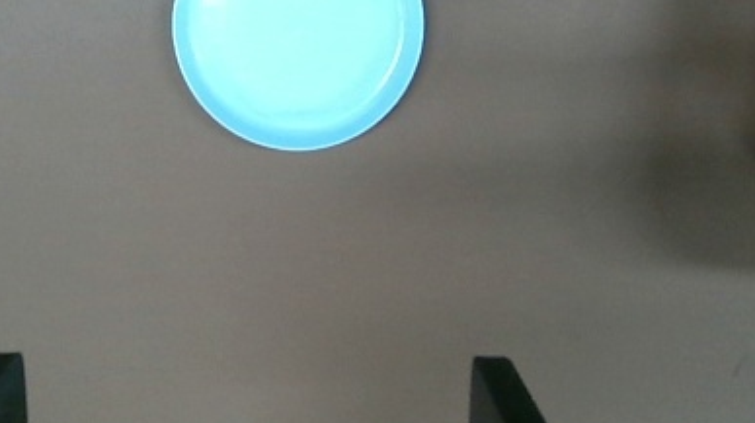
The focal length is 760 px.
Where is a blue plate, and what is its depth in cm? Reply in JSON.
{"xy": [299, 2], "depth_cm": 57.1}
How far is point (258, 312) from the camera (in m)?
0.61
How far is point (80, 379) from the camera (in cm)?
62.5
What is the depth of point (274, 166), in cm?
59.5
